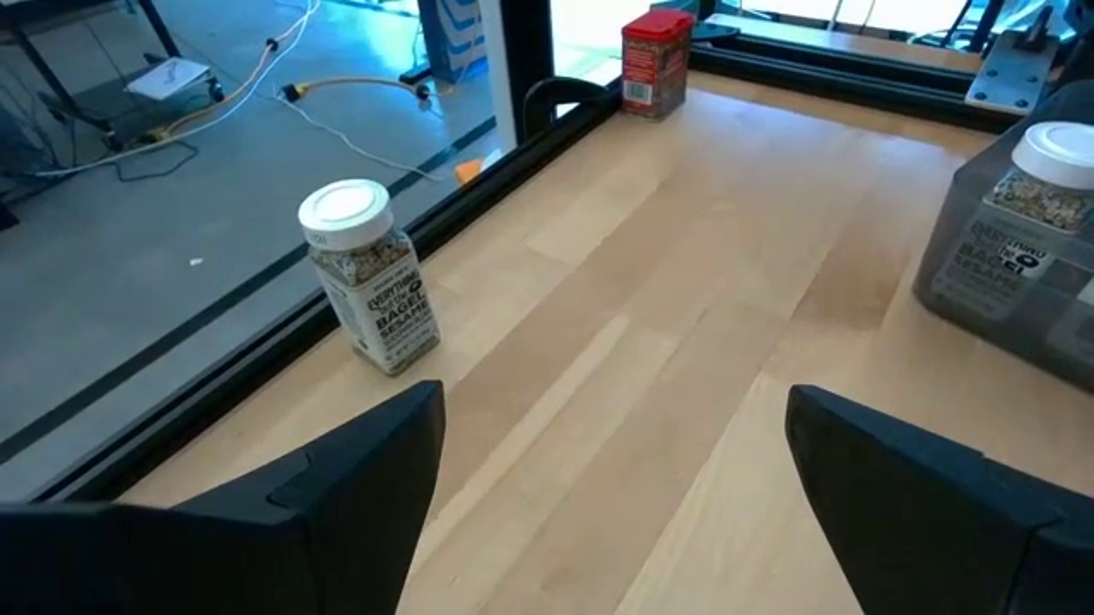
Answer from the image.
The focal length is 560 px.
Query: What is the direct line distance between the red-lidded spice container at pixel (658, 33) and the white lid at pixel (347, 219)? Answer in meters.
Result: About 0.349 m.
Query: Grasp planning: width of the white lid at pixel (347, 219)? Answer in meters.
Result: About 0.042 m.
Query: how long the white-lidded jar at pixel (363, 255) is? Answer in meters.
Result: About 0.111 m.
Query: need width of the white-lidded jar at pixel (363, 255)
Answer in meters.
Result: About 0.051 m.
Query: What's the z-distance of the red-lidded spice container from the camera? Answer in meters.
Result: About 0.480 m.
